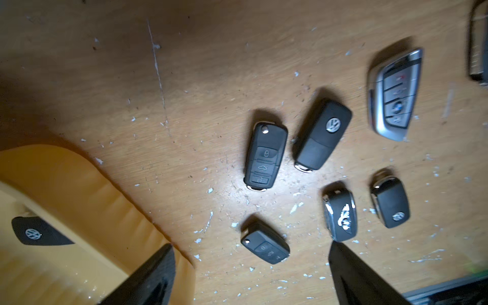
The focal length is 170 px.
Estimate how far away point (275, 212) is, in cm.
20.8
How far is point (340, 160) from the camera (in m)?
0.190
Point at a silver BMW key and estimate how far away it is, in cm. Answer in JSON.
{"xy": [394, 94], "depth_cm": 15.3}
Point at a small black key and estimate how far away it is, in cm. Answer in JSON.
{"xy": [263, 246], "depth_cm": 20.4}
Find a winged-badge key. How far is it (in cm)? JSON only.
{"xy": [340, 211], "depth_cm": 19.5}
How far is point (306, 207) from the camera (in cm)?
21.0
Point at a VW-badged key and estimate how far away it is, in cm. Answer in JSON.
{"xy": [323, 136], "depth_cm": 15.9}
